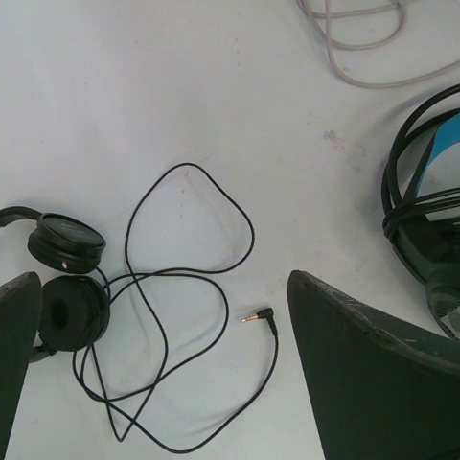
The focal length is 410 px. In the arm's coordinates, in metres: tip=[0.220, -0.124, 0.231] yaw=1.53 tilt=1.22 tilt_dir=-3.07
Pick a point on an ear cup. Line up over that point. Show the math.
Ear cup: at (74, 323)
Spot straight below the gripper: (249, 330)
Error right in the image ≈ -0.146 m
Error up in the image ≈ 0.007 m
Image right, in the arm's axes = (cos(yaw), sin(yaw)) = (cos(1.53), sin(1.53)) = (0.041, 0.999)
Image up, in the arm's axes = (-sin(yaw), cos(yaw)) = (-0.999, 0.041)
Move = error right × image right + error up × image up = -0.146 × (0.041, 0.999) + 0.007 × (-0.999, 0.041) = (-0.013, -0.146) m
Target = tip + move = (0.220, -0.124) + (-0.013, -0.146) = (0.207, -0.270) m
Distance to move = √((-0.013)² + (-0.146)²) = 0.147 m
Lined up to begin with (within 0.02 m)? 0.147 ≥ 0.02, so no
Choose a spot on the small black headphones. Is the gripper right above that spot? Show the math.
Small black headphones: at (65, 244)
Spot straight below the gripper: (249, 330)
Error right in the image ≈ -0.148 m
Error up in the image ≈ 0.073 m
Image right, in the arm's axes = (cos(yaw), sin(yaw)) = (cos(1.53), sin(1.53)) = (0.041, 0.999)
Image up, in the arm's axes = (-sin(yaw), cos(yaw)) = (-0.999, 0.041)
Move = error right × image right + error up × image up = -0.148 × (0.041, 0.999) + 0.073 × (-0.999, 0.041) = (-0.079, -0.145) m
Target = tip + move = (0.220, -0.124) + (-0.079, -0.145) = (0.141, -0.269) m
Distance to move = √((-0.079)² + (-0.145)²) = 0.165 m
Lined up (within 0.02 m)? 0.165 ≥ 0.02, so no
